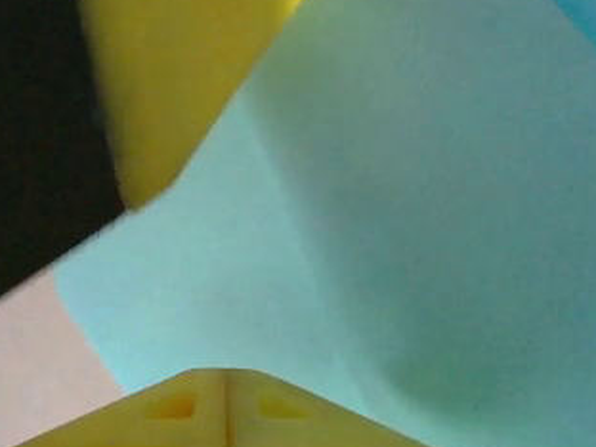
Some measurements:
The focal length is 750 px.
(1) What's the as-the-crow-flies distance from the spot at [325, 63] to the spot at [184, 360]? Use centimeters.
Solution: Around 6.2 cm
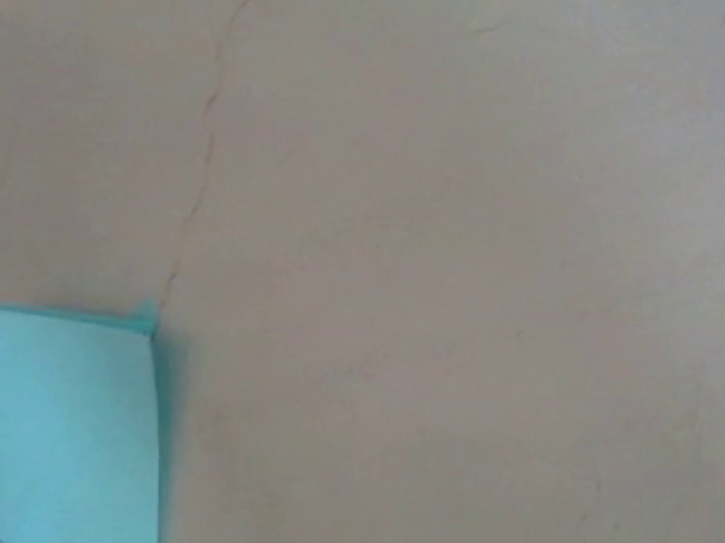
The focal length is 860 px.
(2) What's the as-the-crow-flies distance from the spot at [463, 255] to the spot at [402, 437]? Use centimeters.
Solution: Around 5.1 cm
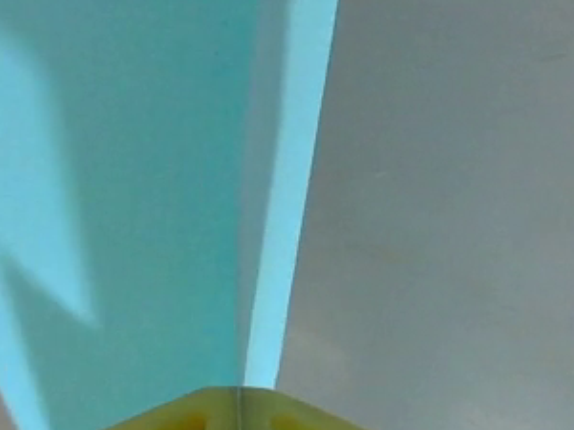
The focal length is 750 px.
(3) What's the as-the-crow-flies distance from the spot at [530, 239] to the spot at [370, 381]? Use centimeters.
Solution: Around 5.2 cm
